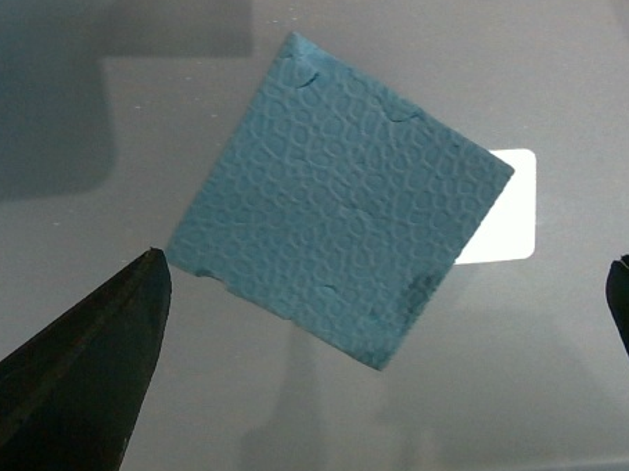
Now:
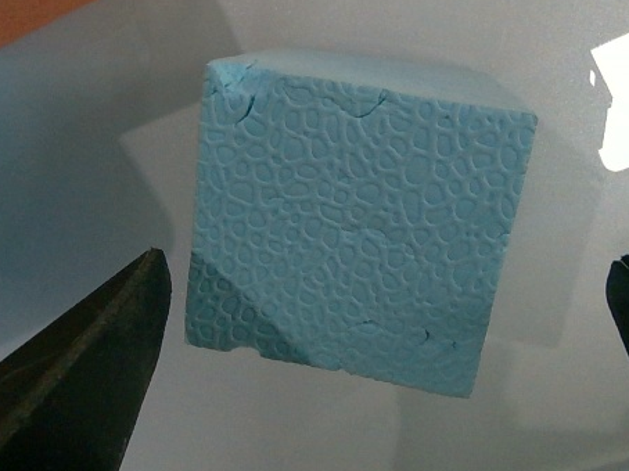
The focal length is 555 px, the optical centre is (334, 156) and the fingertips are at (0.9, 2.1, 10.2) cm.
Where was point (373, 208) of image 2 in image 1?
[373, 195]
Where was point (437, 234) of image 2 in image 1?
[412, 232]
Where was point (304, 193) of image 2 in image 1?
[324, 164]
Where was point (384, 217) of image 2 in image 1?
[378, 205]
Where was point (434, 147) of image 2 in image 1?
[438, 165]
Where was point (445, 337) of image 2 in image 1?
[384, 316]
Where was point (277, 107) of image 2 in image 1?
[335, 89]
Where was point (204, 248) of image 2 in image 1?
[219, 180]
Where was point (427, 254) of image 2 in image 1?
[399, 245]
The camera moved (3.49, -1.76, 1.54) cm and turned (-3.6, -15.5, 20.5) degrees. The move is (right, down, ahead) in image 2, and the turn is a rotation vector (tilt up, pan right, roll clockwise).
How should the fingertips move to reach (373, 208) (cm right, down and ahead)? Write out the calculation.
In image 1: (373, 195)
Lens distortion: small
With the camera's turn undone = (373, 195) rotated by (3.6, 15.5, -20.5) degrees = (533, 117)
Parallax in x = 533 - 373 = 160 px
Pixels from centre = 533 - 334 = 199 px
Depth = (focal length * move right - pixels from centre * move ahead) / parallax = (555 * 3.49 - 199 * 1.54) / 160 = (1936.95 - 306.46) / 160 = 1630.49 / 160 = 10.2 cm
Right of the camera = (x - centre x) * depth / focal length = (373 - 334) * 10.2 / 555 = 0.7 cm
Down from the camera = (y - centre y) * depth / focal length = (208 - 156) * 10.2 / 555 = 1.0 cm
Offset = (right, down, depth) - fingertips = (0.7, 1.0, 10.2) - (0.9, 2.1, 10.2) = (-0.2, -1.1, 0.0) cm
Between the fingers? maybe
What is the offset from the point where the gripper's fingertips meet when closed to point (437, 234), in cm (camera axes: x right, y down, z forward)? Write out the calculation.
In image 1: (412, 232)
Lens distortion: small
With the camera's turn undone = (412, 232) rotated by (3.6, 15.5, -20.5) degrees = (589, 139)
Parallax in x = 589 - 437 = 152 px
Pixels from centre = 589 - 334 = 255 px
Depth = (focal length * move right - pixels from centre * move ahead) / parallax = (555 * 3.49 - 255 * 1.54) / 152 = (1936.95 - 392.7) / 152 = 1544.25 / 152 = 10.2 cm
Right of the camera = (x - centre x) * depth / focal length = (437 - 334) * 10.2 / 555 = 1.9 cm
Down from the camera = (y - centre y) * depth / focal length = (234 - 156) * 10.2 / 555 = 1.4 cm
Offset = (right, down, depth) - fingertips = (1.9, 1.4, 10.2) - (0.9, 2.1, 10.2) = (1.0, -0.7, 0.0) cm
Between the fingers? yes
